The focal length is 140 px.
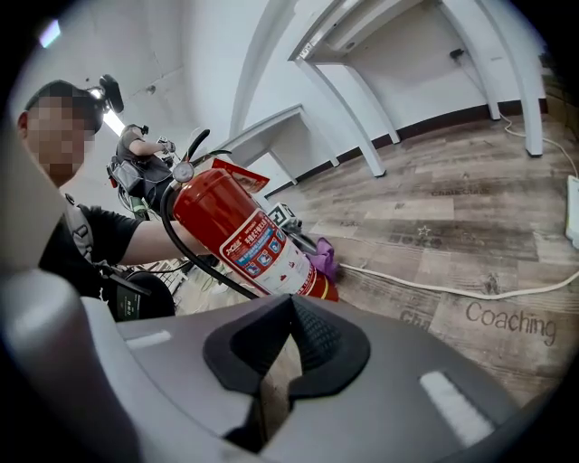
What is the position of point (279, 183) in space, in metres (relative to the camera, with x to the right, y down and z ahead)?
(-0.268, -0.853, 2.525)

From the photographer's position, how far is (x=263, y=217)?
230mm

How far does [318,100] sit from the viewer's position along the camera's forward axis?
918 mm

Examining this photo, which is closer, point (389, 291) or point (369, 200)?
point (389, 291)

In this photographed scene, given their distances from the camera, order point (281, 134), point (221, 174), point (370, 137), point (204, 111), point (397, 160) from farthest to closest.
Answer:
point (204, 111) → point (281, 134) → point (370, 137) → point (397, 160) → point (221, 174)

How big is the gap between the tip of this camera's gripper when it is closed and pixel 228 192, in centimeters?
16.4

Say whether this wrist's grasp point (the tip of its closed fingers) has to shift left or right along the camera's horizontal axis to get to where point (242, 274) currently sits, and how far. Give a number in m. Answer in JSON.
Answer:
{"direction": "left", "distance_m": 0.079}

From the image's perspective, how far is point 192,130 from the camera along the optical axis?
2.589 m

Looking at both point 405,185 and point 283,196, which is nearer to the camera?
point 405,185

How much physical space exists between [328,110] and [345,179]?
66.5 cm

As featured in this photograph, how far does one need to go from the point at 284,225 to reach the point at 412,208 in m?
0.402

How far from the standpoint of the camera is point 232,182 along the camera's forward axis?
204 millimetres

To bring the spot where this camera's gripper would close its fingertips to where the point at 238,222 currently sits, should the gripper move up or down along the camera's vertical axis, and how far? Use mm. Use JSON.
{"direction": "up", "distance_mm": 61}

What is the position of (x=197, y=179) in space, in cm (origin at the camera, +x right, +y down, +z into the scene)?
(-14.1, -7.2, 17.3)

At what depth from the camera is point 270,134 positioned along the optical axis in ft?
3.864

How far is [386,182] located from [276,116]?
100.0cm

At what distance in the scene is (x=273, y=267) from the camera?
22.1 centimetres

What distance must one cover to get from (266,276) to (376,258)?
0.289 metres

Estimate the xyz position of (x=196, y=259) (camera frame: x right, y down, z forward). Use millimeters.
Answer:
(-167, 55, 207)

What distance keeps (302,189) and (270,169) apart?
3.722 ft

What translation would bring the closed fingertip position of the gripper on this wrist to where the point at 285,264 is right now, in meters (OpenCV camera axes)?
(-0.006, 0.010, 0.126)

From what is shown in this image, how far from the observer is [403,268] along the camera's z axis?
26.0cm

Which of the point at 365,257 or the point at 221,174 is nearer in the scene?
the point at 221,174

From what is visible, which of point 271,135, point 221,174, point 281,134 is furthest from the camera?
point 281,134

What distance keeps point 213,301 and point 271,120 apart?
56.62 inches

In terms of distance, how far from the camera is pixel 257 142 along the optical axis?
1134 mm

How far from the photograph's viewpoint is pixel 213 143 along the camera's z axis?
9.046 feet
